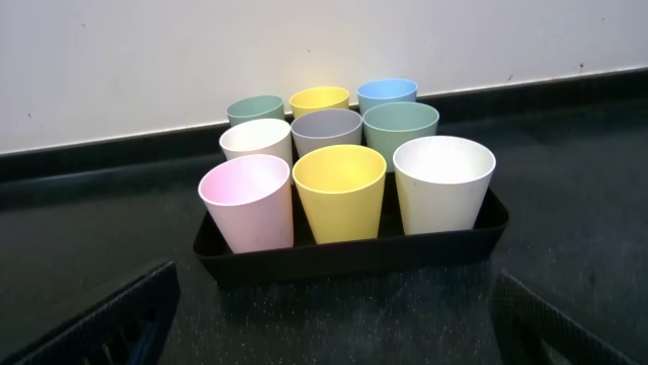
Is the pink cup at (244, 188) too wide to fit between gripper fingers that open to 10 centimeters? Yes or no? No.
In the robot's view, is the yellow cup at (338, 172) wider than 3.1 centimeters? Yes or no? Yes.
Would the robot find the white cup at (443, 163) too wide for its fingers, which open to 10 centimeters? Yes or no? No.
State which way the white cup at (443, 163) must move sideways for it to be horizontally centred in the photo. left
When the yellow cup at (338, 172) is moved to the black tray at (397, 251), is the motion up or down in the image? down
